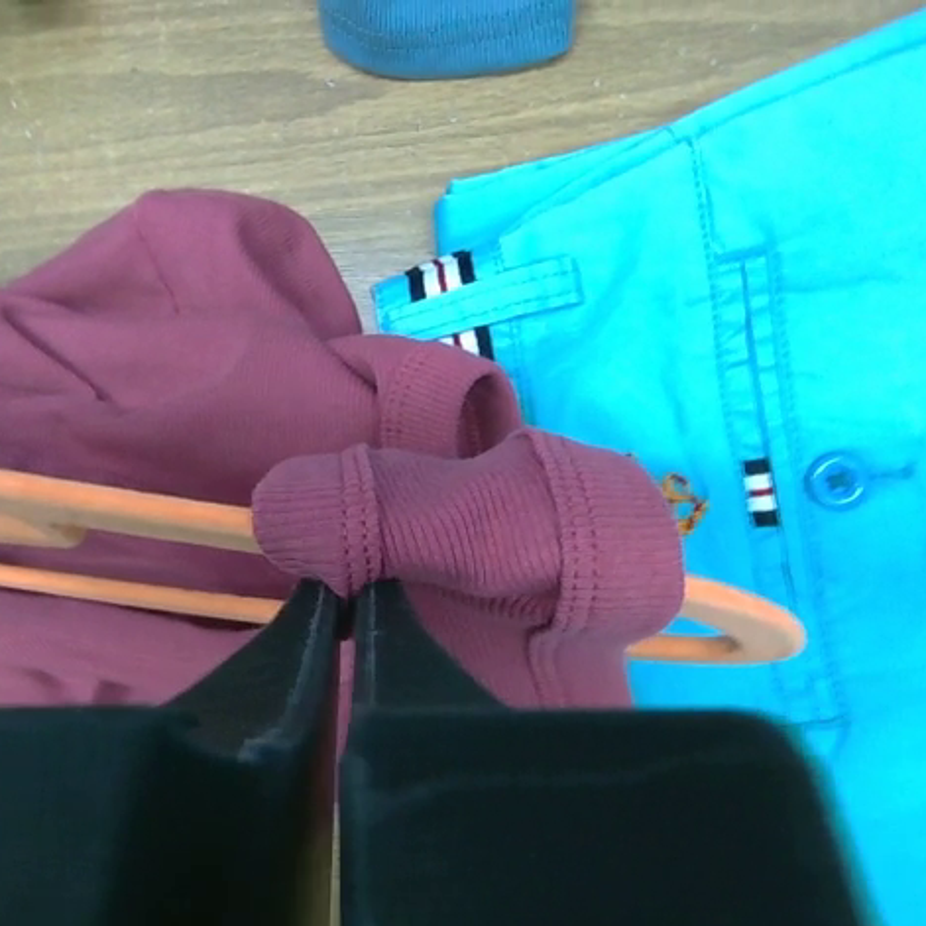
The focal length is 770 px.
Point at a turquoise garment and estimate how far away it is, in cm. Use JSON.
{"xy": [748, 295], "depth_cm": 20.4}
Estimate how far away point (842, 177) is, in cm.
19.3
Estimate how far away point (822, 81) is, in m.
0.194
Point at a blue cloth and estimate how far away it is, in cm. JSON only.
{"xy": [386, 38], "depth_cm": 23.9}
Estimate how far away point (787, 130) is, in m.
0.195
